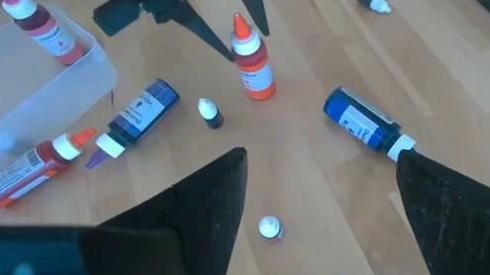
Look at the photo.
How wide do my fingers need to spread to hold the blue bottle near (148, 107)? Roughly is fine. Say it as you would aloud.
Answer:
Three centimetres
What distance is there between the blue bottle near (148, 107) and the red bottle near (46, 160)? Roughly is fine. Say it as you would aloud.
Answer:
Eleven centimetres
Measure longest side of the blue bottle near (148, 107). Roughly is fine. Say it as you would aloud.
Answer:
Twelve centimetres
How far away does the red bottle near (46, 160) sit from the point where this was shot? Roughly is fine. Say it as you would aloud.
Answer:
Thirty-three centimetres
